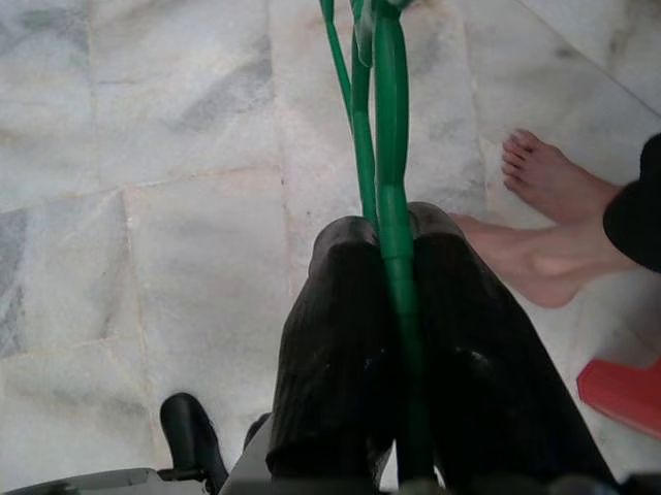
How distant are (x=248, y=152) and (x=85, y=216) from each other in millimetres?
302

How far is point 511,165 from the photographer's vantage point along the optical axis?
0.664m

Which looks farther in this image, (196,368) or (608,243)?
(196,368)

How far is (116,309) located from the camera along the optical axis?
686 mm

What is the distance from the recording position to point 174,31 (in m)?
0.729

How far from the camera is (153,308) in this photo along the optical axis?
0.680 m

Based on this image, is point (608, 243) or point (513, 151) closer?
point (608, 243)

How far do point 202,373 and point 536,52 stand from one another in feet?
2.483

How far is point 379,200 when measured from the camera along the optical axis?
2.94 inches

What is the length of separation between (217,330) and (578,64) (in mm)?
732

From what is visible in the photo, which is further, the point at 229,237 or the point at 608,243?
the point at 229,237

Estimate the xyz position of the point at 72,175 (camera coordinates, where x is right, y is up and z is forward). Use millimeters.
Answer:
(-444, 115, 720)

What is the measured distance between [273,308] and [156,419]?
0.258m

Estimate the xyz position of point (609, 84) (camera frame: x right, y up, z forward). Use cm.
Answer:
(45.8, 25.7, 67.2)

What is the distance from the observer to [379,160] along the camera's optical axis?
0.075 m

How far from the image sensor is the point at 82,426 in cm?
67.3

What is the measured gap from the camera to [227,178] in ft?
2.271

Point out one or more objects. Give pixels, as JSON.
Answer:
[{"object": "green hanger", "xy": [384, 155]}]
